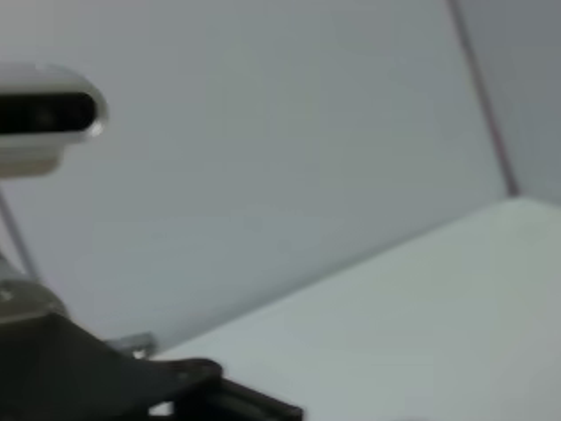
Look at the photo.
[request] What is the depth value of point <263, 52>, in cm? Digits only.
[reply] 84.7
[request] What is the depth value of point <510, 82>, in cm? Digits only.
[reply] 85.4
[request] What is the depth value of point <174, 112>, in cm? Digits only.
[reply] 83.8
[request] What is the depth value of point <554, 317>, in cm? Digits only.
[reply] 68.0
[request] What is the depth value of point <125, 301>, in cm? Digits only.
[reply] 86.0
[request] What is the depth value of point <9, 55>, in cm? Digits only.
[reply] 79.5
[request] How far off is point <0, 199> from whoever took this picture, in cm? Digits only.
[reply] 82.0
